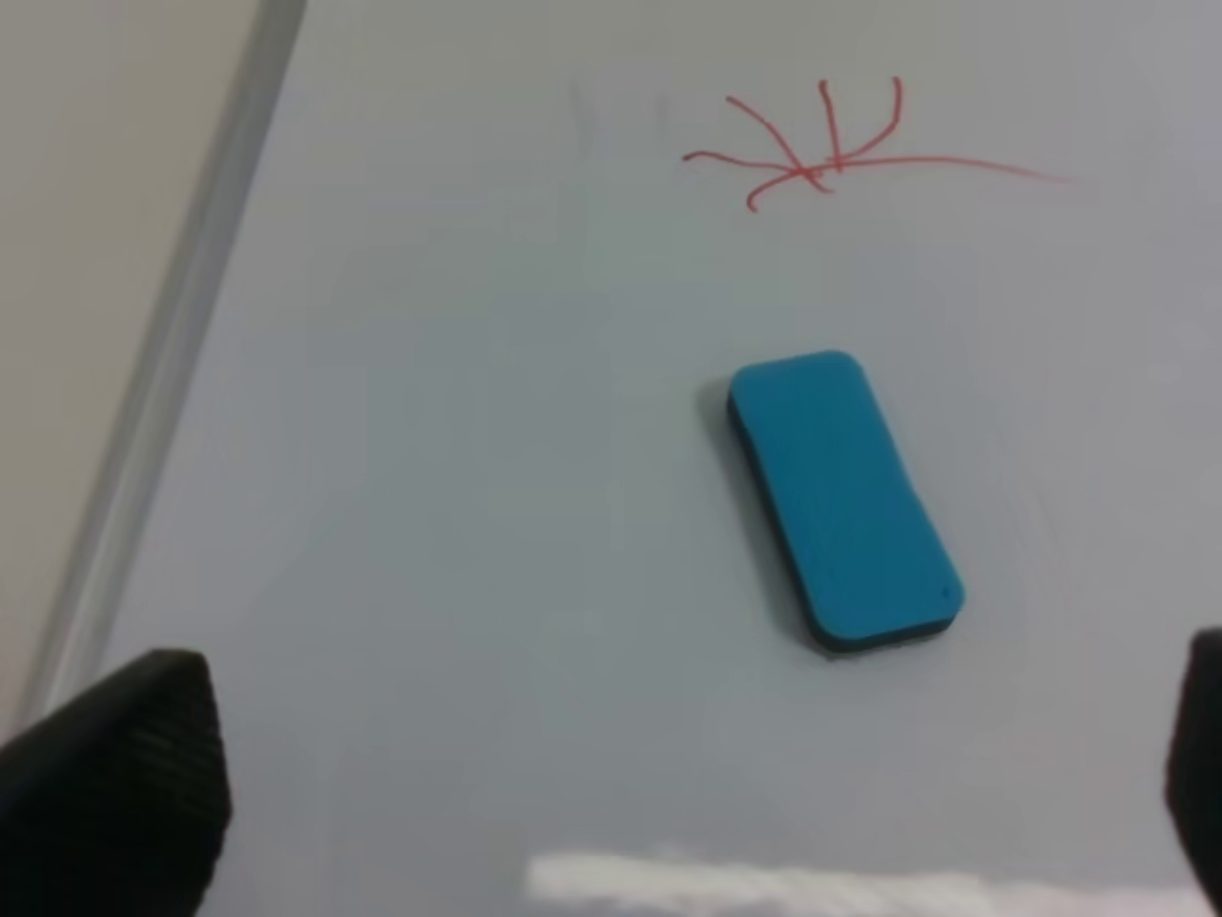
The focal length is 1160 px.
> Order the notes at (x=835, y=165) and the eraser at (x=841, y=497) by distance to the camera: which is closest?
eraser
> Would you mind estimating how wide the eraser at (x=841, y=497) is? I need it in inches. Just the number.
1.9
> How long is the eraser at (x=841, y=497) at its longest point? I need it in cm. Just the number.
10.4
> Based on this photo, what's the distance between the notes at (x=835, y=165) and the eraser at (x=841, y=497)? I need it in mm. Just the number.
155
